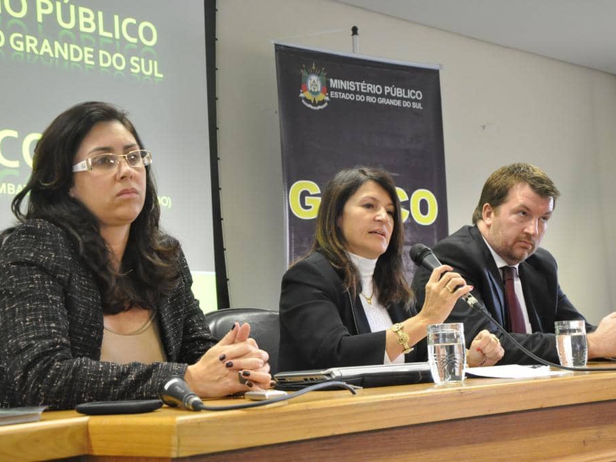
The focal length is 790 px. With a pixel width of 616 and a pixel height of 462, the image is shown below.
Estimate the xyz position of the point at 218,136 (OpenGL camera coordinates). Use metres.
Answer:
(-0.46, 0.49, -4.09)

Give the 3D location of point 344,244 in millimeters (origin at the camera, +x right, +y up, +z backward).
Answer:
(112, -41, -2415)

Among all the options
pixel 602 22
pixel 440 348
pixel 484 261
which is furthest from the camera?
pixel 602 22

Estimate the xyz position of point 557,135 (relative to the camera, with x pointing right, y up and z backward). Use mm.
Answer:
(1848, 707, -5823)

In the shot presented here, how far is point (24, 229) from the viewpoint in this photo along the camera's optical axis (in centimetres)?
160

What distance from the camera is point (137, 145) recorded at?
6.03ft

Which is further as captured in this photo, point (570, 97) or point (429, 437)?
point (570, 97)

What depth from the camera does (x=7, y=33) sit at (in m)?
3.15

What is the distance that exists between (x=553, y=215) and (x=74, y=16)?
145 inches

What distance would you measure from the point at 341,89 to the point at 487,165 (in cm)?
158

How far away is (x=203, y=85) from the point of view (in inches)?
147

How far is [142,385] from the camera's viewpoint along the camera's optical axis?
1.33m

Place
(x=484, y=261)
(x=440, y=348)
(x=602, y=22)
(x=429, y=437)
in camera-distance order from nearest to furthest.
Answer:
(x=429, y=437) < (x=440, y=348) < (x=484, y=261) < (x=602, y=22)

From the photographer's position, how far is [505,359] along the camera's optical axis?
228cm

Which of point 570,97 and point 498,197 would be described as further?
point 570,97

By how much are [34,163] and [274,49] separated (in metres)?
2.64

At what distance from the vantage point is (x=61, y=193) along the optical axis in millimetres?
1748

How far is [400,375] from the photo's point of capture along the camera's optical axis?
1548 millimetres

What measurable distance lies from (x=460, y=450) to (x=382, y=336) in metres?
0.75

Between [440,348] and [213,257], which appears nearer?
[440,348]

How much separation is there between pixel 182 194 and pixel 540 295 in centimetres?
166

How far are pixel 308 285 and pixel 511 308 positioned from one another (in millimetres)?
846

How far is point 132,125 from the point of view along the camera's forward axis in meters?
1.88
